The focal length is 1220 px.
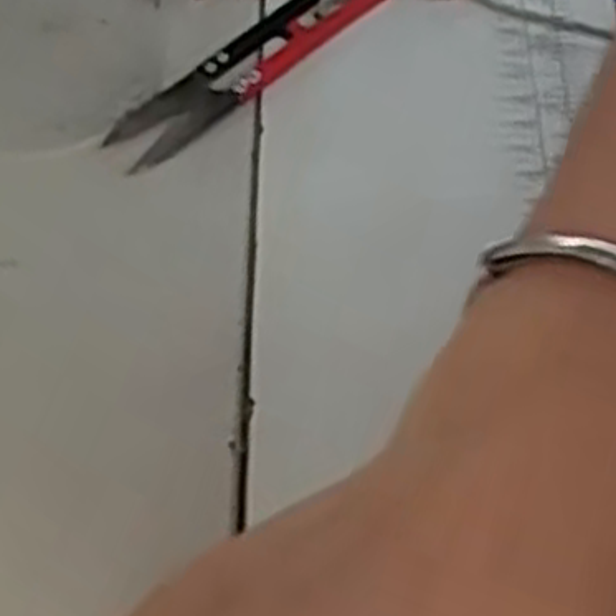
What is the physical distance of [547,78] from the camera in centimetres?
35.4

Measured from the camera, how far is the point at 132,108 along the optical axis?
1.178ft

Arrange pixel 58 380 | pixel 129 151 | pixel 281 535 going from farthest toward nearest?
1. pixel 129 151
2. pixel 58 380
3. pixel 281 535

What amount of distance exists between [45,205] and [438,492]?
179 millimetres

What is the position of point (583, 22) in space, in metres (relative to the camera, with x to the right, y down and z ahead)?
(0.083, -0.086, 0.363)

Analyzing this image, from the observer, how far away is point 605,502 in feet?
0.680

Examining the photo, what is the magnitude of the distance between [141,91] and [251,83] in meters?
0.033

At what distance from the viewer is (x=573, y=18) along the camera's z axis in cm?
36.5

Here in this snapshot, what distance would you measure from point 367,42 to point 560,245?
5.98 inches

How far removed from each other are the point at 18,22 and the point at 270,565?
17.8cm

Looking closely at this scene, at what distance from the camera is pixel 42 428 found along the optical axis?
0.311 meters

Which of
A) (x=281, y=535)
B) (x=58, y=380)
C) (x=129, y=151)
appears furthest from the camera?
(x=129, y=151)

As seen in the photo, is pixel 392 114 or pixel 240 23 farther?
pixel 240 23

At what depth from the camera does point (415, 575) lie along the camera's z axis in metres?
0.193

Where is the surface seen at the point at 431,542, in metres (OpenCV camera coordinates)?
(0.020, 0.038, 0.198)

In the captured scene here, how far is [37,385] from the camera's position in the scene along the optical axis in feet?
1.037

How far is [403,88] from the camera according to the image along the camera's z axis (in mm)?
352

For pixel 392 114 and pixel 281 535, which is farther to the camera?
pixel 392 114

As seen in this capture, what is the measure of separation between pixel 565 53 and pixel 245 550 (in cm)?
20.7

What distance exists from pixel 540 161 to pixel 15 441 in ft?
0.521

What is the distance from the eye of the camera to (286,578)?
0.202 metres

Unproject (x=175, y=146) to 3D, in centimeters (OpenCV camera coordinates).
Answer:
(-3.8, -4.7, 35.3)
